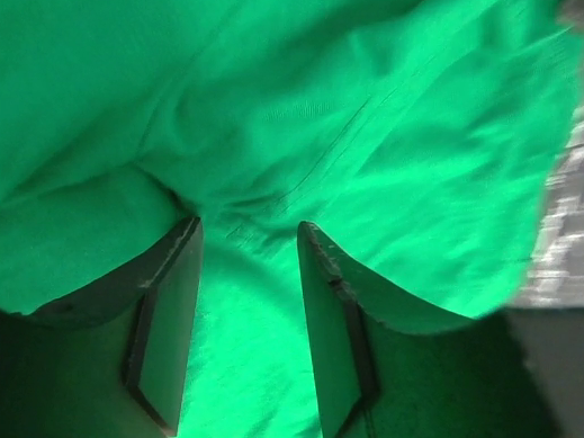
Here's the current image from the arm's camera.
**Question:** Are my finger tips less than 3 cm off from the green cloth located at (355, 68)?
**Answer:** nope

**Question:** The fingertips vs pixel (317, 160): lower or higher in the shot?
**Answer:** lower

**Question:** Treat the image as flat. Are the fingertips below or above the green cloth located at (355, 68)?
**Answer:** below

